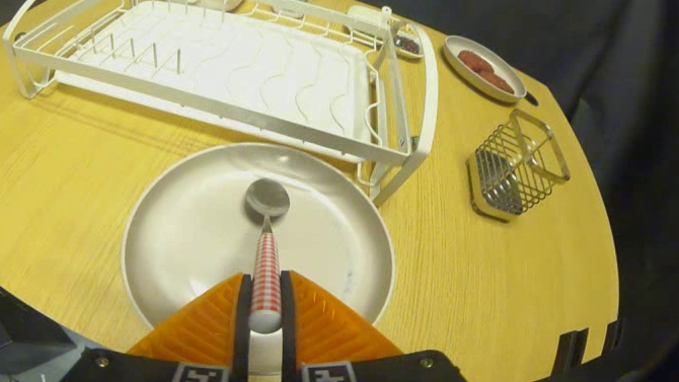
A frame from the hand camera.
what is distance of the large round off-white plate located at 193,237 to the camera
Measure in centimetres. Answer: 23.1
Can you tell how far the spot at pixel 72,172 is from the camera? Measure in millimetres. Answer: 225
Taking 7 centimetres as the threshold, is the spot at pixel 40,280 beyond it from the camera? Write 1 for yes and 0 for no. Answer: 1
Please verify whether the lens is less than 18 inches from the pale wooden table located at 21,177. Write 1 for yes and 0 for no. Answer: 1
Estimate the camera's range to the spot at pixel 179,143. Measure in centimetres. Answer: 28.7
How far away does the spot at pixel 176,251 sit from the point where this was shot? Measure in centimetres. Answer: 22.0
